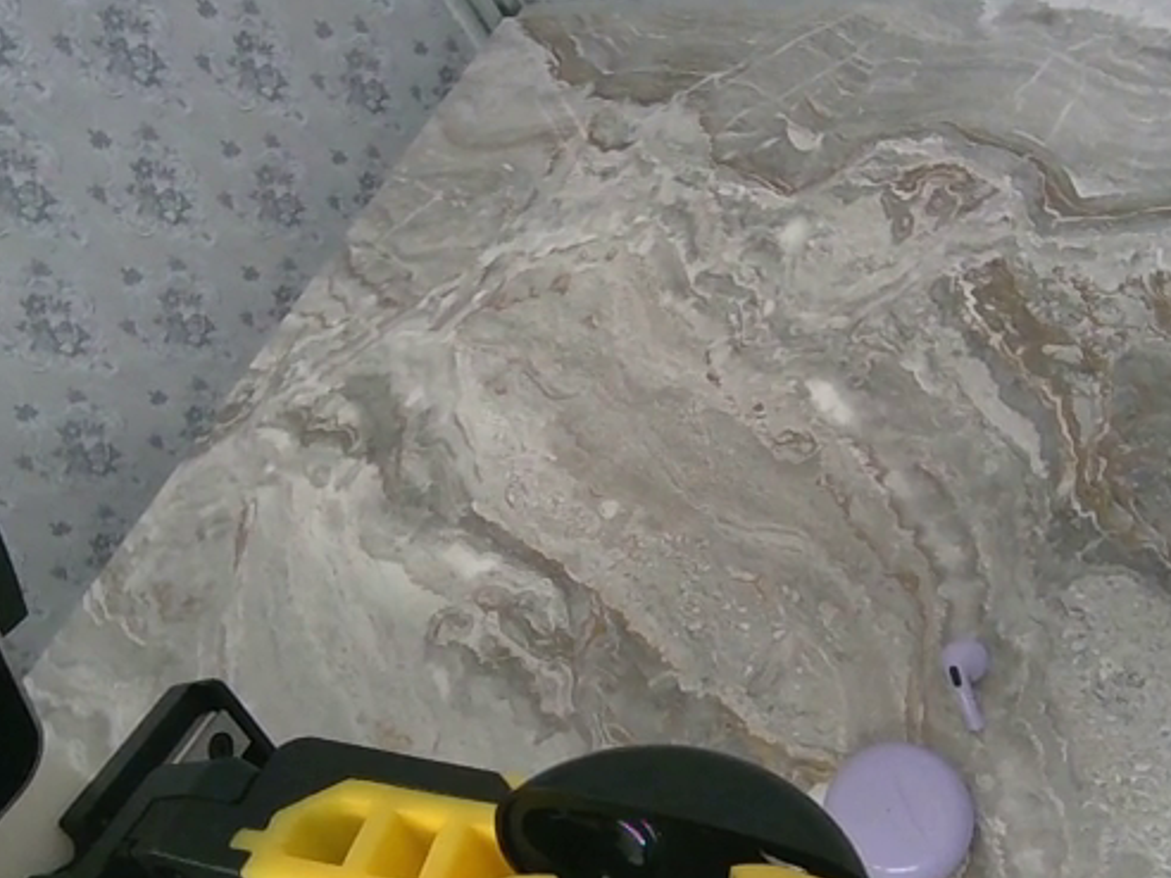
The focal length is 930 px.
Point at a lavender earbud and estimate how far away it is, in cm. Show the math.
Pixel: (962, 657)
Edge pixels: (966, 638), (966, 726)
Size in pixels = 726 − 638 = 88 px
Real size ≈ 3.1 cm
Distance from the camera = focal length × real size ÷ size in pixels = 930 × 3.1 ÷ 88 = 32.8 cm
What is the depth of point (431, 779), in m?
0.143
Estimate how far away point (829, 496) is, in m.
0.396
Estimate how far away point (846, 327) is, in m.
0.432
